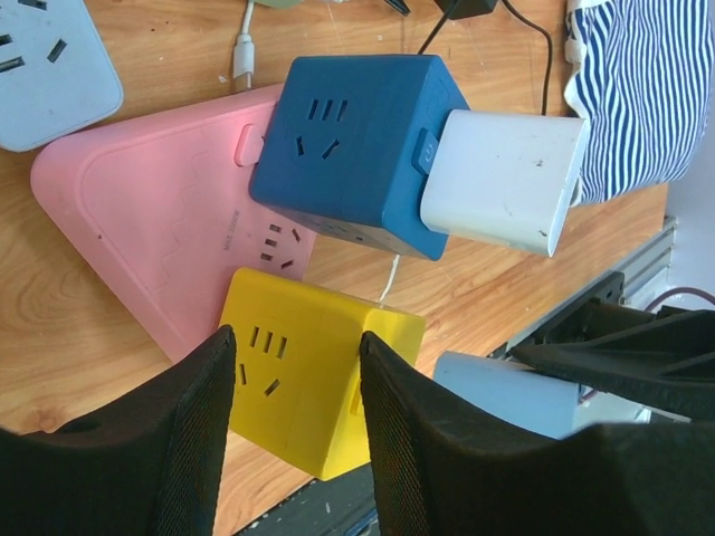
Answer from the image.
Query: Is it wrong to say that the yellow cube seen at 301,324 sits left of the white charger seen at 507,159 from the camera's point of view?
Result: no
Query: A tight bounding box around the white charger seen at 507,159 must grow to also include the yellow cube seen at 301,324. Which side edge has to be pushed outward, the left or right one?
Result: left
